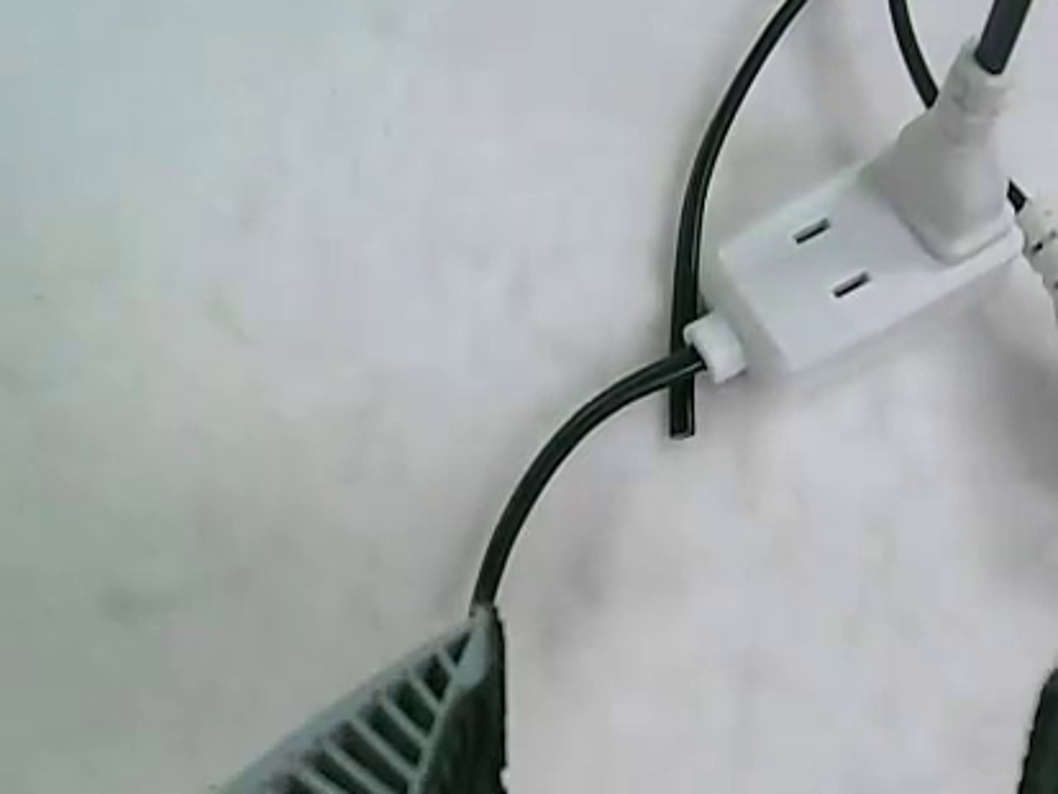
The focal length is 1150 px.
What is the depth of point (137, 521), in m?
0.20
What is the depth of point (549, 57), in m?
0.23
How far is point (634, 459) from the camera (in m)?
0.20
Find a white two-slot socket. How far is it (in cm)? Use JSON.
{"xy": [823, 283], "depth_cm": 18.8}
